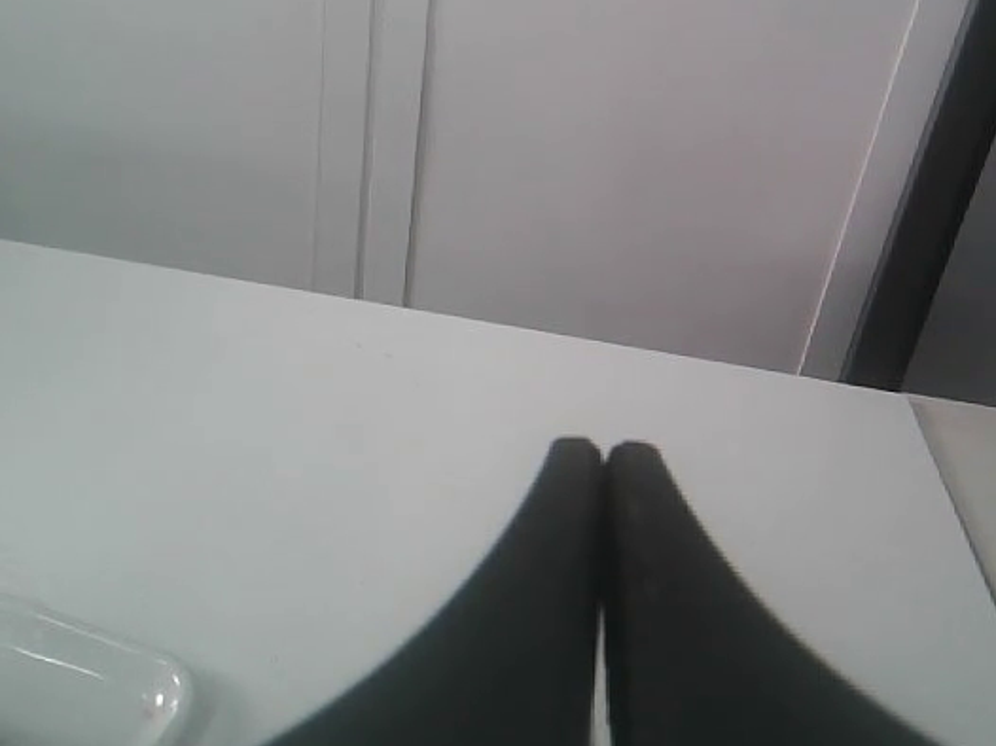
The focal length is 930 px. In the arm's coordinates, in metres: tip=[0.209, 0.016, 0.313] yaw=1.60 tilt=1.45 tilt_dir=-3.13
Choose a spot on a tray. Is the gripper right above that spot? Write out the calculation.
Tray: at (114, 682)
Going straight down, the gripper lands: below the image
Offset right in the image: about -0.185 m
Offset up in the image: about 0.206 m
Image right, in the arm's axes = (cos(yaw), sin(yaw)) = (cos(1.60), sin(1.60)) = (-0.029, 1.000)
Image up, in the arm's axes = (-sin(yaw), cos(yaw)) = (-1.000, -0.029)
Move = offset right * image right + offset up * image up = -0.185 * (-0.029, 1.000) + 0.206 * (-1.000, -0.029) = (-0.201, -0.191) m
Target = tip + move = (0.209, 0.016) + (-0.201, -0.191) = (0.008, -0.175) m
Distance to move = sqrt((-0.201)^2 + (-0.191)^2) = 0.277 m
Lined up (within 0.02 m)? 0.277 >= 0.02, so no
